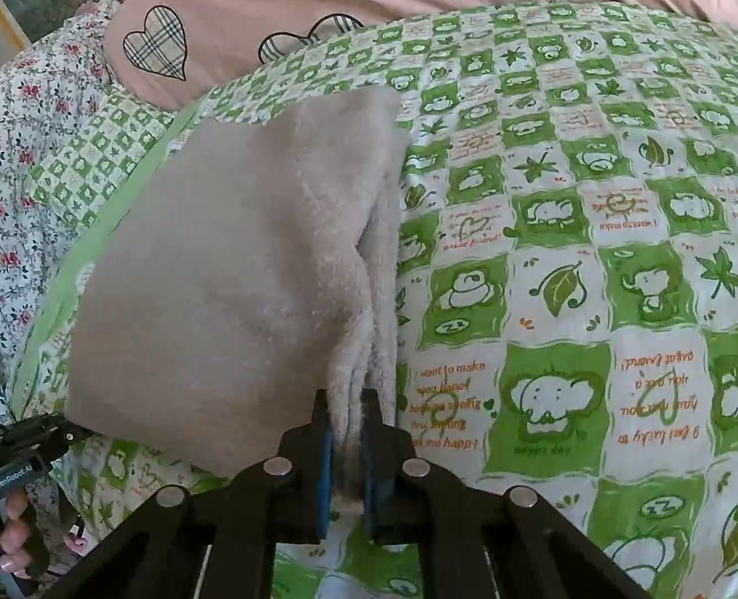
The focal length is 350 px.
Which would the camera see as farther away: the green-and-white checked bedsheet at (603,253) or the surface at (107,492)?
the surface at (107,492)
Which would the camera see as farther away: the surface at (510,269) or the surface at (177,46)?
the surface at (177,46)
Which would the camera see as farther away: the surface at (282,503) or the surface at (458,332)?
the surface at (458,332)
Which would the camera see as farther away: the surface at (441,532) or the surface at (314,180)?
the surface at (314,180)
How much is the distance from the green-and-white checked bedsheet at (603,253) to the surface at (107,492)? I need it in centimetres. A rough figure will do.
33 centimeters
